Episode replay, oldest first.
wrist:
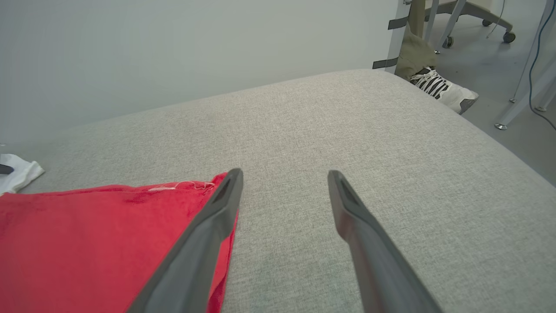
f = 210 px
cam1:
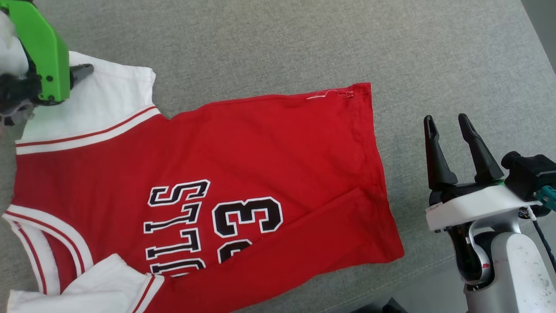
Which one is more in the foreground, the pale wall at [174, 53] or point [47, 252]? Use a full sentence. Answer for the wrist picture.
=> Between the pale wall at [174, 53] and point [47, 252], the one more in the foreground is point [47, 252].
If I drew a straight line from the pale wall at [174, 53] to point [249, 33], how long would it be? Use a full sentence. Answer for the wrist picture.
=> The 3D distance between the pale wall at [174, 53] and point [249, 33] comes to 16.4 cm.
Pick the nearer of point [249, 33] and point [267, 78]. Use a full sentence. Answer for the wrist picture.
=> Comparing how far point [249, 33] and point [267, 78] are from the camera, the nearer is point [249, 33].
